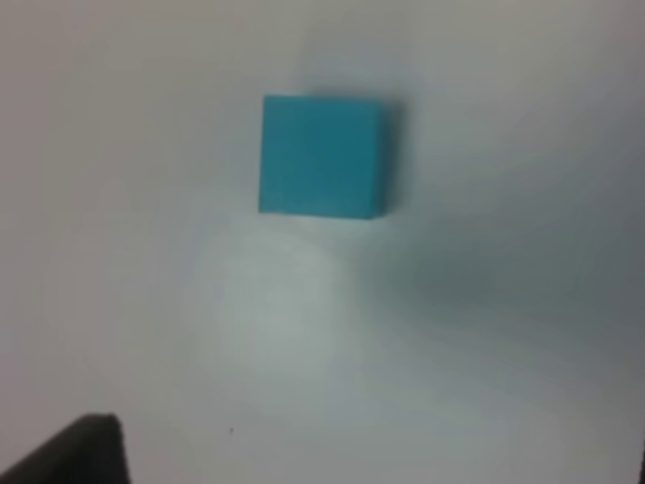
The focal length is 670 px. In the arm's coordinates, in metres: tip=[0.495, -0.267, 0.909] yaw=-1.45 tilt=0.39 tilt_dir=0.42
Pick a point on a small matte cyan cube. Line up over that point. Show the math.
Small matte cyan cube: at (324, 154)
Spot straight below the gripper: (396, 334)
Error right in the image: about -0.023 m
Error up in the image: about 0.065 m
Image right, in the arm's axes = (cos(yaw), sin(yaw)) = (cos(-1.45), sin(-1.45)) = (0.121, -0.993)
Image up, in the arm's axes = (-sin(yaw), cos(yaw)) = (0.993, 0.121)
Move = error right * image right + error up * image up = -0.023 * (0.121, -0.993) + 0.065 * (0.993, 0.121) = (0.062, 0.031) m
Goal = tip + move = (0.495, -0.267) + (0.062, 0.031) = (0.557, -0.236) m
Length of the move = sqrt(0.062^2 + 0.031^2) = 0.069 m
Lined up before the move (within 0.02 m)? 0.069 >= 0.02, so no
